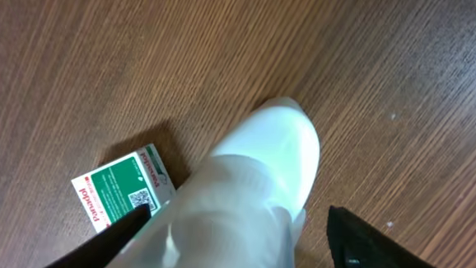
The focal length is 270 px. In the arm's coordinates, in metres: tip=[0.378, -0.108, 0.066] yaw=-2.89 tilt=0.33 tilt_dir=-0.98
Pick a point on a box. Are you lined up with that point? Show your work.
Box: at (128, 183)
Spot straight below the gripper: (261, 160)
Error right in the picture ≈ -0.077 m
Error up in the picture ≈ -0.010 m
Picture right, in the arm's axes = (cos(yaw), sin(yaw)) = (cos(-2.89), sin(-2.89)) = (-0.969, -0.249)
Picture up, in the arm's axes = (-sin(yaw), cos(yaw)) = (0.249, -0.969)
Move = error right · picture right + error up · picture up = -0.077 · (-0.969, -0.249) + (-0.010) · (0.249, -0.969) = (0.072, 0.029) m
New position = tip + move = (0.378, -0.108) + (0.072, 0.029) = (0.450, -0.079) m
Distance to move = √(0.072² + 0.029²) = 0.078 m
Lined up (within 0.02 m)? 0.078 ≥ 0.02, so no
